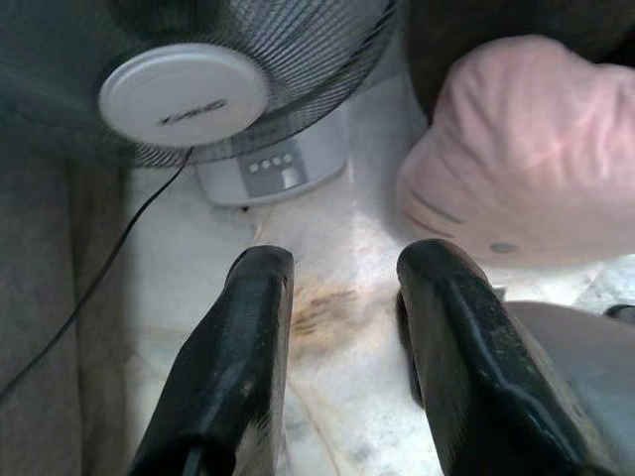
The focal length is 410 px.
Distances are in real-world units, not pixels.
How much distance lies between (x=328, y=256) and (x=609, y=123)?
1.304ft

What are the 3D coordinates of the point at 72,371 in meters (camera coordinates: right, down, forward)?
(-0.307, 0.168, 0.496)

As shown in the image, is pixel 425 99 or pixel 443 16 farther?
pixel 425 99

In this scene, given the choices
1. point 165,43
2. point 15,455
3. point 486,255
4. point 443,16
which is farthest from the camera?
point 486,255

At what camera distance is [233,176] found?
2.046ft

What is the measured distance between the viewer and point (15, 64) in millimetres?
213

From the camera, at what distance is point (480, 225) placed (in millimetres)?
433

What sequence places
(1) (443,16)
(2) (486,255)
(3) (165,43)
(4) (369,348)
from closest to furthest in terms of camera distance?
1. (3) (165,43)
2. (1) (443,16)
3. (2) (486,255)
4. (4) (369,348)

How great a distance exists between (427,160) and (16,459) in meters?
0.506

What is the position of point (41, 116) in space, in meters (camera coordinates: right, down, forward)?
(-0.176, -0.076, 0.252)

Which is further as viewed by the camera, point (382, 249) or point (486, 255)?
point (382, 249)

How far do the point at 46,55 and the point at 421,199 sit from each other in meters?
0.380

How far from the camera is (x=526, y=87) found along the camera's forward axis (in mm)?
318

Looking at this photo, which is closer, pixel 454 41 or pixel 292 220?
pixel 454 41

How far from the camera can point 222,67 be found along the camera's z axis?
0.222 metres

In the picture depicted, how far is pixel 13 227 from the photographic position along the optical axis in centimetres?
39.6

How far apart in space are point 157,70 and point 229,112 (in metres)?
0.053

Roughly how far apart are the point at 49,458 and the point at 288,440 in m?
0.309

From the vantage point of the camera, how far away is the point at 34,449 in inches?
16.28

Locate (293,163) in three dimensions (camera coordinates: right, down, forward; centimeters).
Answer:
(-4.2, -11.2, 61.6)

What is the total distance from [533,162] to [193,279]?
1.682 ft

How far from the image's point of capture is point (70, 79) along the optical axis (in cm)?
22.4

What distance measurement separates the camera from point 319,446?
60.3 centimetres
